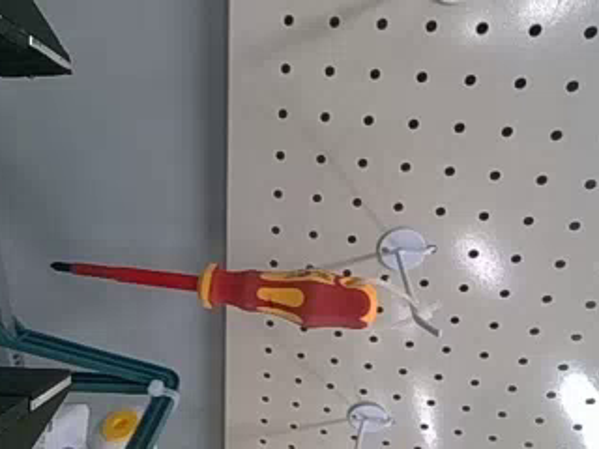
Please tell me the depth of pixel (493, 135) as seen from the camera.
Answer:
approximately 27.1 centimetres
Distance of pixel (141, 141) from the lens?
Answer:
approximately 32.9 centimetres
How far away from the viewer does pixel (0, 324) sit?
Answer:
approximately 23.0 centimetres
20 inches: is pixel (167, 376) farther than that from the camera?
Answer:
no
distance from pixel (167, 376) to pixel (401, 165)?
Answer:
approximately 20.4 centimetres
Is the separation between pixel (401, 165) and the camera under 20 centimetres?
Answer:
no
